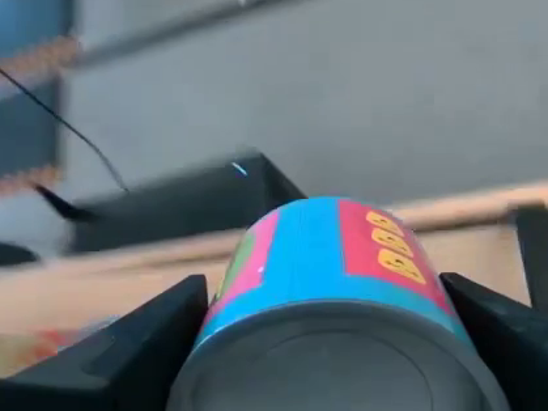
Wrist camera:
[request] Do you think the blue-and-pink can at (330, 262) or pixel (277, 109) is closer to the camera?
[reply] blue-and-pink can at (330, 262)
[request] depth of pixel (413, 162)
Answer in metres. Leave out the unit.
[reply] 1.18
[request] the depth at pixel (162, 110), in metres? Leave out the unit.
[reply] 1.54
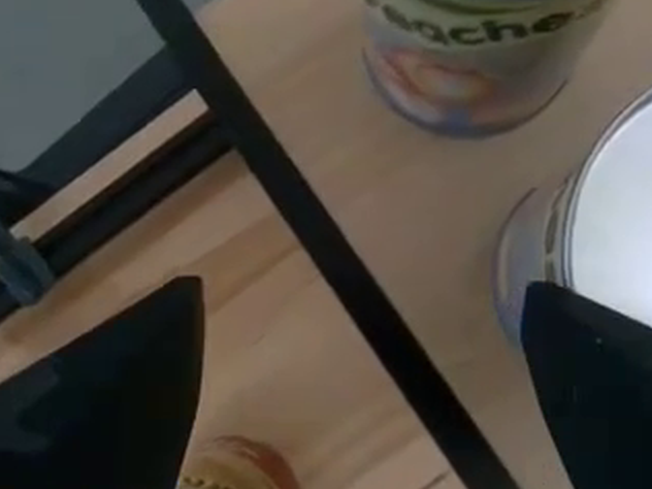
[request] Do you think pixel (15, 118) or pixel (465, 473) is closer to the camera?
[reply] pixel (465, 473)
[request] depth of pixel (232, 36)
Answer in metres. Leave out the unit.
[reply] 0.22
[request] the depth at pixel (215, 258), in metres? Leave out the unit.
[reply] 0.36
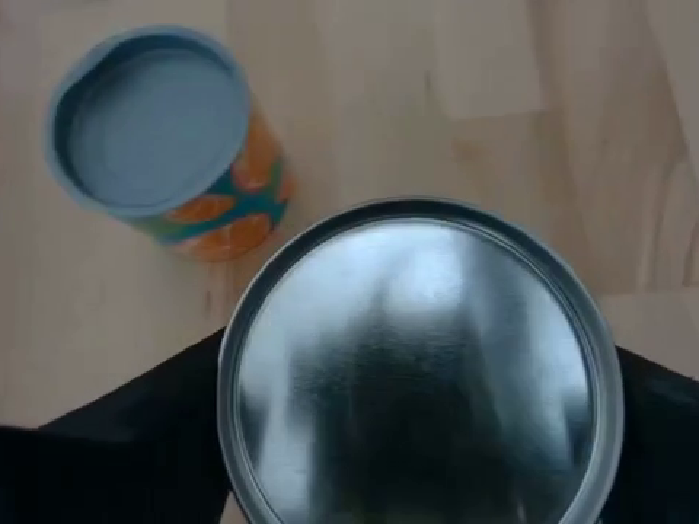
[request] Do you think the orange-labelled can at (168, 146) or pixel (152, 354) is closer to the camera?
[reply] orange-labelled can at (168, 146)
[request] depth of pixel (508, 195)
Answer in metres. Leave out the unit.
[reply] 0.19
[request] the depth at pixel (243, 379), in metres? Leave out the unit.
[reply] 0.08
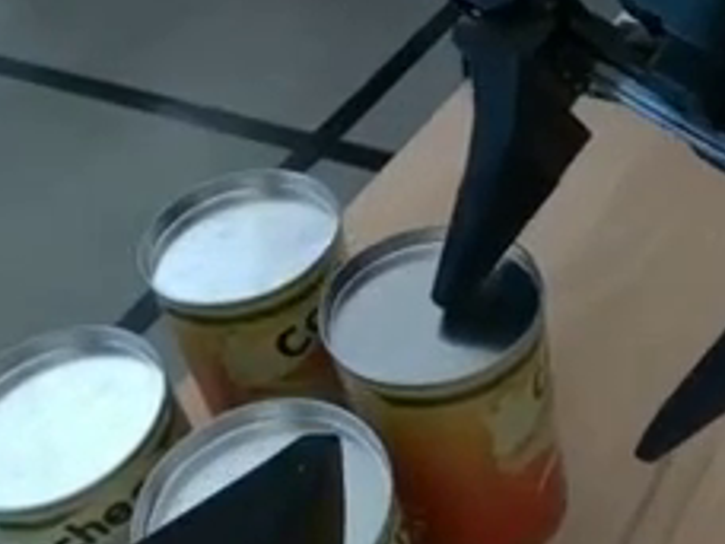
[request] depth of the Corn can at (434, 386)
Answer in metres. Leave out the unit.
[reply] 0.28
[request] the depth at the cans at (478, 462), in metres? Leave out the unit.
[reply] 0.31
